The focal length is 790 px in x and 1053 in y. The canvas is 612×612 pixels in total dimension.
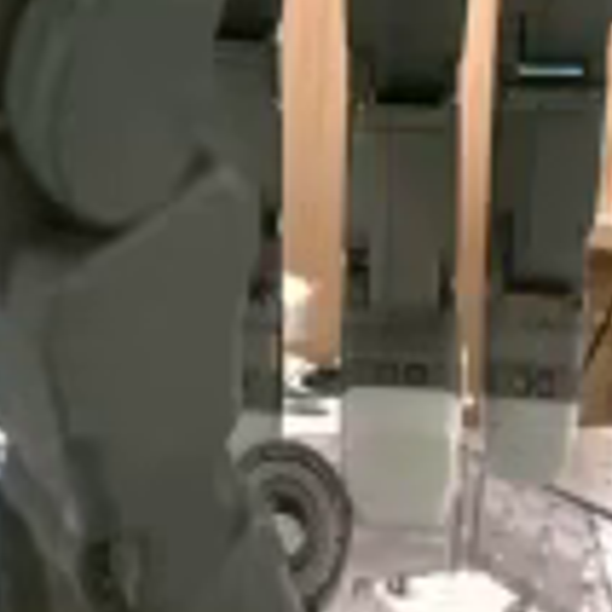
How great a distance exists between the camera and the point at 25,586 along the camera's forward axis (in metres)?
0.22

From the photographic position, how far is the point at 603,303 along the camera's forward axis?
3.15 m

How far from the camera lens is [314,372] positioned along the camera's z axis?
1029mm

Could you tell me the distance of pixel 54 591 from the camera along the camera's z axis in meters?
0.21

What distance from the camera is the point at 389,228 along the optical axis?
154 mm

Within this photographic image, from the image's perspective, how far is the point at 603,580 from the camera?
266mm

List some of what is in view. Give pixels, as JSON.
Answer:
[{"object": "dark ring-shaped bearing", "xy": [308, 516]}]

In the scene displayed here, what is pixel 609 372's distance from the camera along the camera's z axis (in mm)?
3057

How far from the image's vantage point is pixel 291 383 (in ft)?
3.32
